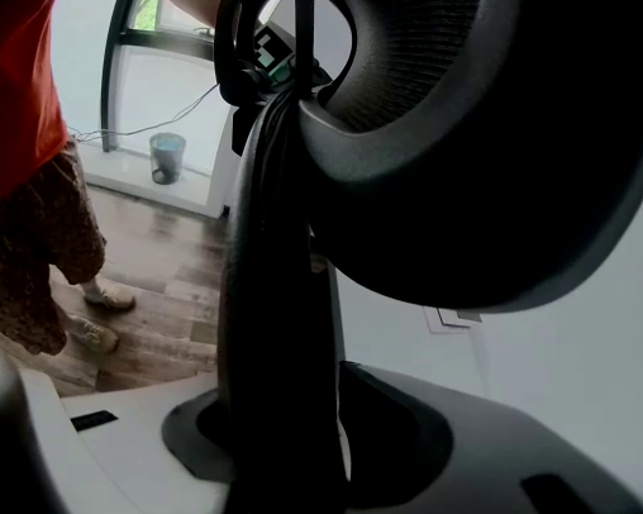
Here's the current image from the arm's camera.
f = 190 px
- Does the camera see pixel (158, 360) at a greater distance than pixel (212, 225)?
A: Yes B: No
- B
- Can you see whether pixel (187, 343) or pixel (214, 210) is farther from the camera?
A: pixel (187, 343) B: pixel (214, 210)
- B
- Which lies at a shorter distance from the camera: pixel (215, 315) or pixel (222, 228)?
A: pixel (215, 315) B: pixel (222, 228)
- A
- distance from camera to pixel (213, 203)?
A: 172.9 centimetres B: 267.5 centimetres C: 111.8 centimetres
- C
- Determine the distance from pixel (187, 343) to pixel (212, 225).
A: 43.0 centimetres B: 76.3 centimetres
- B
